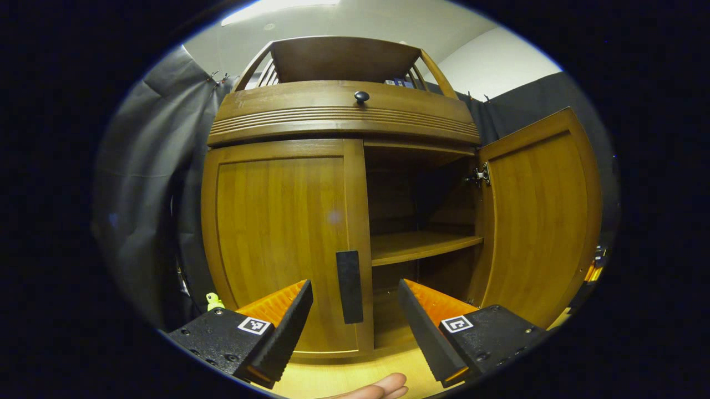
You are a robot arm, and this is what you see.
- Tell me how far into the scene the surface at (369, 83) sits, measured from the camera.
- 0.279 m
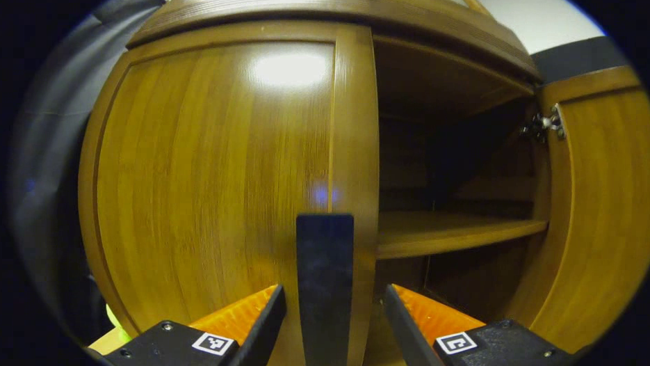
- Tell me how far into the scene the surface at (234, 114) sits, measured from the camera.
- 0.135 m
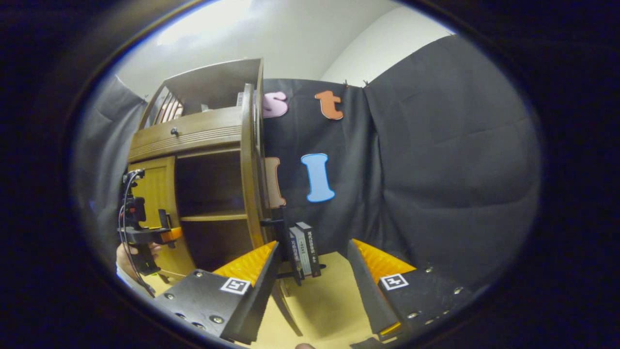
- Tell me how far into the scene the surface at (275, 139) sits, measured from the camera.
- 0.878 m
